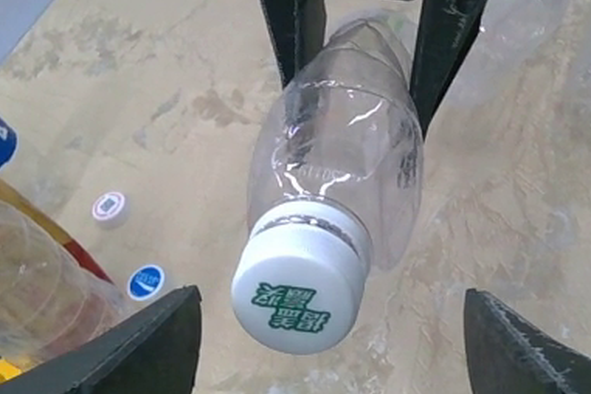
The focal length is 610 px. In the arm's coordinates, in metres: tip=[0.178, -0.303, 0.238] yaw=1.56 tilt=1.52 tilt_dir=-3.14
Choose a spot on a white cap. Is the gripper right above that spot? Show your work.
White cap: at (300, 278)
Spot straight below the gripper: (330, 306)
Error right in the picture: about -0.001 m
Error up in the picture: about -0.003 m
Picture right, in the arm's axes = (cos(yaw), sin(yaw)) = (cos(1.56), sin(1.56)) = (0.011, 1.000)
Picture up, in the arm's axes = (-sin(yaw), cos(yaw)) = (-1.000, 0.011)
Move = error right * picture right + error up * picture up = -0.001 * (0.011, 1.000) + (-0.003) * (-1.000, 0.011) = (0.003, -0.001) m
Goal = tip + move = (0.178, -0.303) + (0.003, -0.001) = (0.181, -0.304) m
Distance to move = sqrt(0.003^2 + (-0.001)^2) = 0.003 m
Lined up (within 0.02 m)? 0.003 < 0.02, so yes
